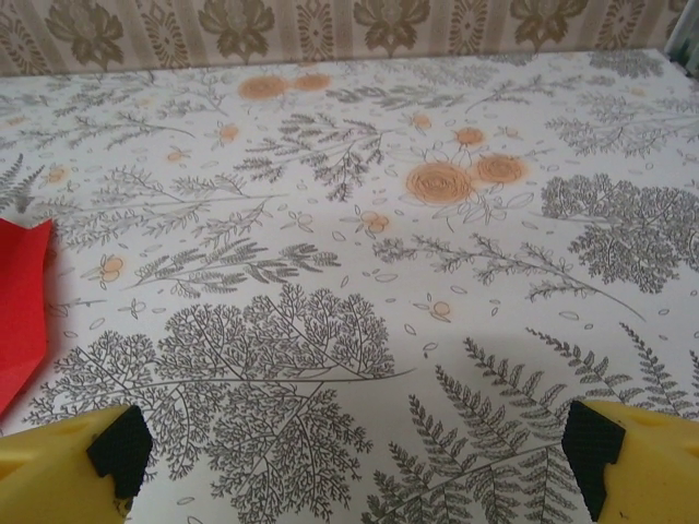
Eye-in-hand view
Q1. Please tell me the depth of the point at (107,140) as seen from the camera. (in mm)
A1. around 310 millimetres

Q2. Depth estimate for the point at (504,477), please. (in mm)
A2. around 155 millimetres

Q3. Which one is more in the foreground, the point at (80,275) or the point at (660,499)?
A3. the point at (660,499)

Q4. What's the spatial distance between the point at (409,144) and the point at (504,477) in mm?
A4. around 210 millimetres

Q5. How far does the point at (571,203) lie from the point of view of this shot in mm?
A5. around 247 millimetres

